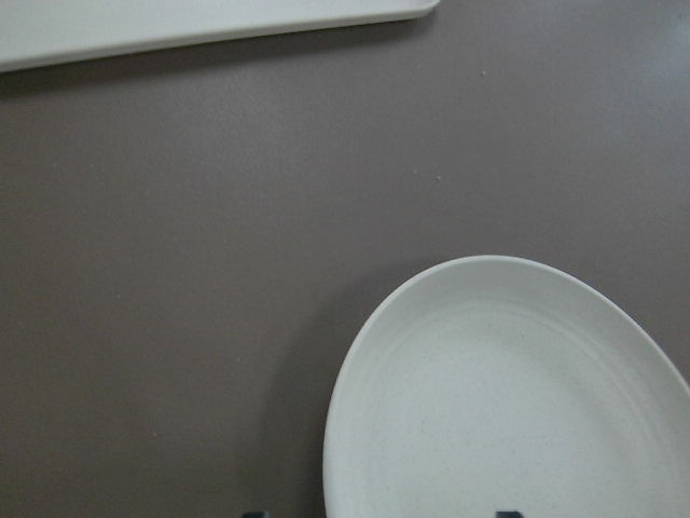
Operator: Could you estimate how far the spot at pixel (273, 164) is from the camera in millimeters? A rough figure will do. Leave out the unit.
Robot: 259
Operator: camera to the spot at pixel (257, 169) distance pls
(Unit: millimeters) A rough figure will do. Leave out the unit.
Robot: 255
Operator: Is the spot at pixel (624, 297) nearer to the camera than the spot at pixel (23, 396), or the other way round?
Robot: spot at pixel (23, 396)
Operator: What distance separates the spot at pixel (163, 119) from the camera in millimeters? A rough figure will do. Leave out the unit.
Robot: 249
Operator: From where this photo was taken, how far away is the spot at pixel (444, 159) in millimeters? A rough figure will do. Leave out the unit.
Robot: 293
Operator: How much distance separates the camera from the spot at pixel (335, 80) in millimeters? A rough figure will do. Leave out the unit.
Robot: 287
Operator: Find the distance between the spot at pixel (335, 80) and the spot at pixel (444, 159). (Unit: millimeters) A rough figure will do. Leave out the unit.
Robot: 77
